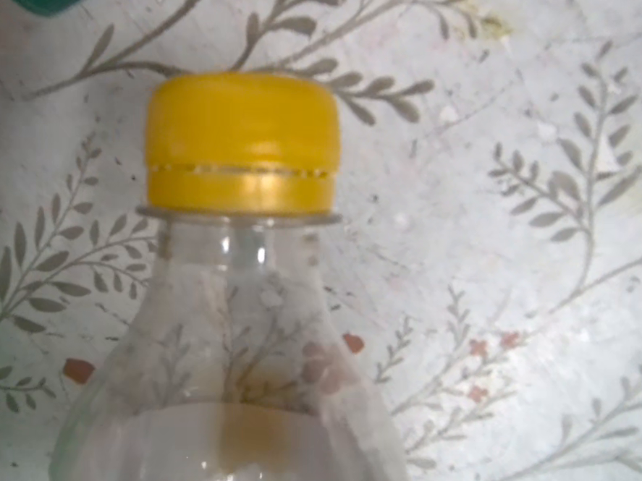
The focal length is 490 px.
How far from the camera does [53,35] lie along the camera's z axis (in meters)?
0.10

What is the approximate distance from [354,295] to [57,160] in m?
0.07

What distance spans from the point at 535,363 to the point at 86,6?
12.2 cm

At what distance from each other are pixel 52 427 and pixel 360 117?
0.10 metres

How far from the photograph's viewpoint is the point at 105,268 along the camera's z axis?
10.9cm

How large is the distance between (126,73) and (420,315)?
0.268 ft

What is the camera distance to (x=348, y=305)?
11.2 centimetres

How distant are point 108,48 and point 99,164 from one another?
24 millimetres

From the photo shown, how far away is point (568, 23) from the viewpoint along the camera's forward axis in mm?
108

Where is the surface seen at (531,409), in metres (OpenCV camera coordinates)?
(0.045, 0.035, 0.116)

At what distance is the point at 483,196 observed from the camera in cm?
11.1

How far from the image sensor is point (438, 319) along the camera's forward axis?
4.47 inches

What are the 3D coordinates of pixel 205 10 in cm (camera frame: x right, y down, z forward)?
(-2.5, -4.5, 10.4)

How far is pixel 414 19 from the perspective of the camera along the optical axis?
0.11m

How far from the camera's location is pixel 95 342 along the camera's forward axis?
0.11 metres

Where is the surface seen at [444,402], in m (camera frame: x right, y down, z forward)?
(0.027, 0.035, 0.116)

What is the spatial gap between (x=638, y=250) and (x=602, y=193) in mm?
13

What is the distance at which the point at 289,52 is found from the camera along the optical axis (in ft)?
0.35
